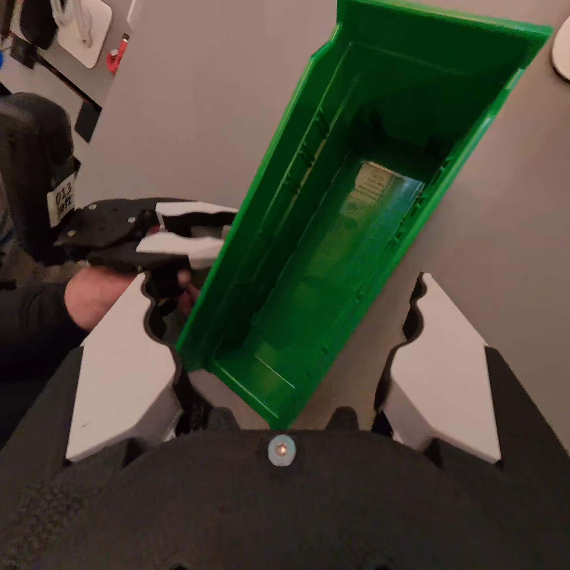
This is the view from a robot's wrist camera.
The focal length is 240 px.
[request] What's the distance to the label at (379, 191) from the camera position? [inches]
[reply] 8.4 inches
[request] I need to know: is the white board at (89, 31) over 47 inches from the camera?
[reply] no
[request] How far off is the long green bin at (311, 277) from whoever took this picture? [inches]
[reply] 9.4 inches
[request] The pale table at (185, 123) or the spot at pixel (424, 96): which one is nearer the camera?
[reply] the spot at pixel (424, 96)
[request] What distance is the spot at pixel (216, 145) from the camera at? [inches]
[reply] 11.4 inches
[request] The spot at pixel (443, 381) — depth? [inches]
[reply] 2.7 inches
